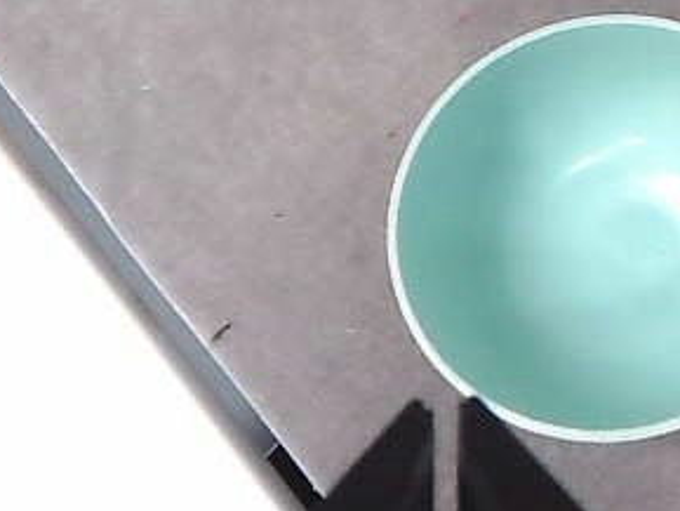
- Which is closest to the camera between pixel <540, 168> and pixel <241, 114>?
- pixel <540, 168>
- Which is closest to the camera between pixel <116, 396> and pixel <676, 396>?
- pixel <676, 396>
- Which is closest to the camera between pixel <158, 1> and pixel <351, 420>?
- pixel <351, 420>
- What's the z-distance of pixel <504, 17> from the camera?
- about 37.0 cm
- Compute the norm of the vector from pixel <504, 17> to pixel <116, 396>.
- about 19.2 cm
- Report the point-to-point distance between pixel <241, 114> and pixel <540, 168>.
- about 12.5 cm
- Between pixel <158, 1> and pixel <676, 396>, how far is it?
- about 26.2 cm
